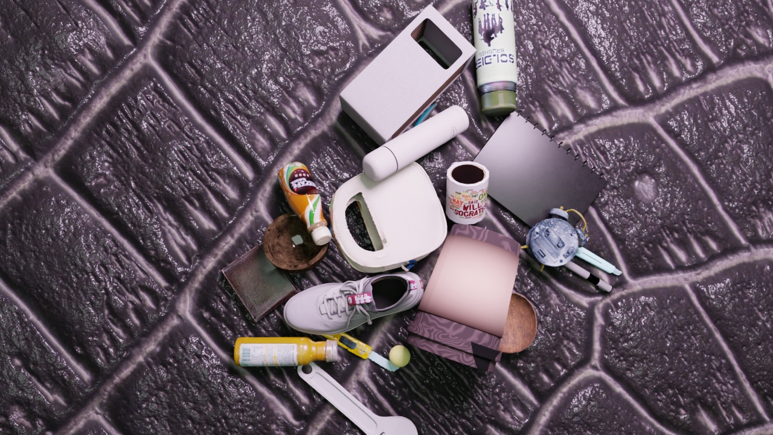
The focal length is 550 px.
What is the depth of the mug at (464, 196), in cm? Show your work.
Edges: (467, 161), (467, 224)
Real size across the line of sight ~ 11.7 cm
Size in the image = 224 - 161 = 63 px
Depth = focal length * real size / size in the image = 550 * 11.7 / 63 = 102.1 cm
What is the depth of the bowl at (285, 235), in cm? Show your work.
Edges: (269, 225), (315, 266)
Real size across the line of sight ~ 11.4 cm
Size in the image = sqrt((315 - 269)**2 + (266 - 225)**2) = 62 px
Depth = focal length * real size / size in the image = 550 * 11.4 / 62 = 101.1 cm
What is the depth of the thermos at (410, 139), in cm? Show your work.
Edges: (364, 173), (467, 113)
Real size across the line of sight ~ 21.3 cm
Size in the image = sqrt((467 - 364)**2 + (173 - 113)**2) = 119 px
Depth = focal length * real size / size in the image = 550 * 21.3 / 119 = 98.4 cm
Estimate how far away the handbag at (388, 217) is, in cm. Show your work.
Edges: (332, 231), (443, 208)
Real size across the line of sight ~ 20.7 cm
Size in the image = sqrt((443 - 332)**2 + (231 - 208)**2) = 113 px
Depth = focal length * real size / size in the image = 550 * 20.7 / 113 = 100.8 cm
